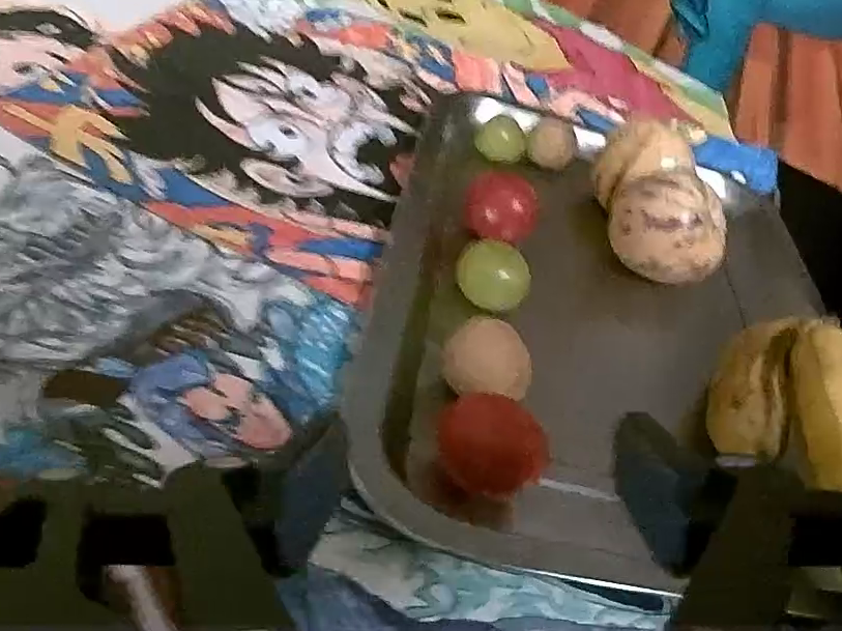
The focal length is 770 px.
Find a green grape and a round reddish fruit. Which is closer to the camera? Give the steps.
Green grape: at (493, 274), depth ≈ 27.5 cm
Round reddish fruit: at (493, 447), depth ≈ 19.9 cm
Depths: 19.9 < 27.5
Closer: round reddish fruit
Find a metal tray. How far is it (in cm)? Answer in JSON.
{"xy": [614, 344], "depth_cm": 29.4}
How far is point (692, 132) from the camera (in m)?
0.469
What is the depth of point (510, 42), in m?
0.572
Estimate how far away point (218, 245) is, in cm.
24.9
